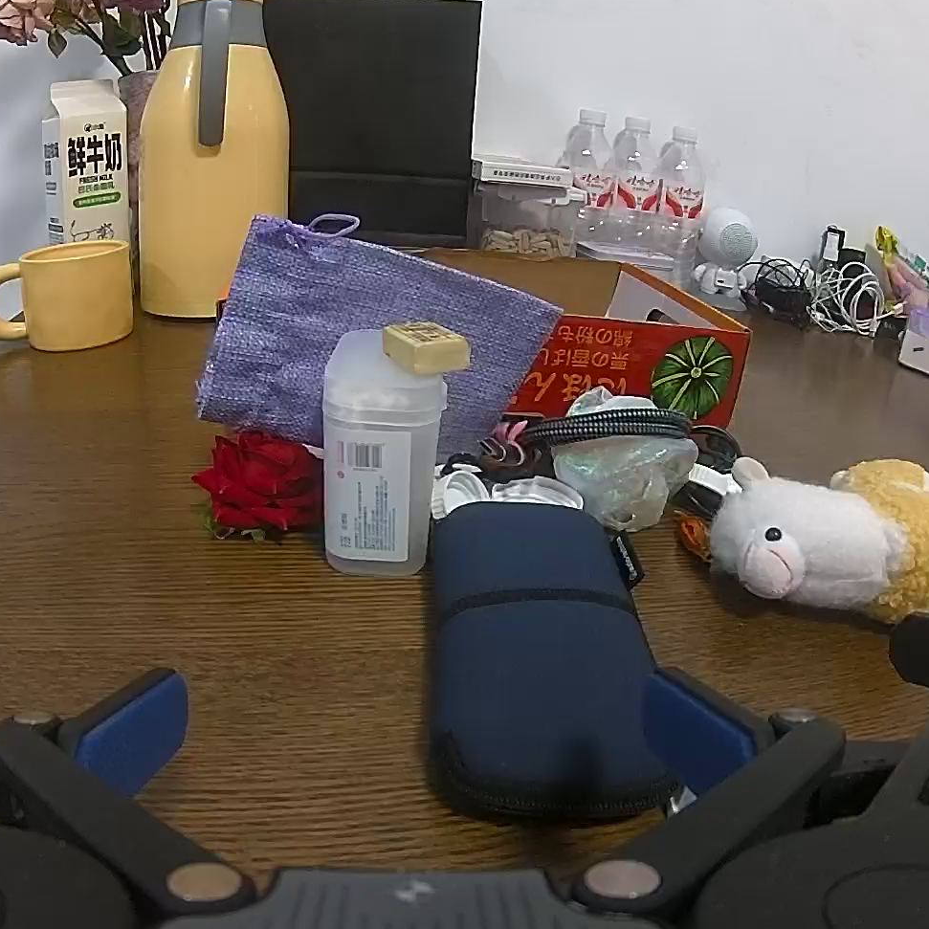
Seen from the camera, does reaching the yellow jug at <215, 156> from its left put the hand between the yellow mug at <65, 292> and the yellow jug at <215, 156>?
yes
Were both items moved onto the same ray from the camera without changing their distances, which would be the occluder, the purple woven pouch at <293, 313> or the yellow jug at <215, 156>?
the purple woven pouch
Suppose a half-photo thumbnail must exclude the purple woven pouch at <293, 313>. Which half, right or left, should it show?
right
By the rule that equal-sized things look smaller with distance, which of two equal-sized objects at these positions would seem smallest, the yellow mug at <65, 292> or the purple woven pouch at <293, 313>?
the yellow mug
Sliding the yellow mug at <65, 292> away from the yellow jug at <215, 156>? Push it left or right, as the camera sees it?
left
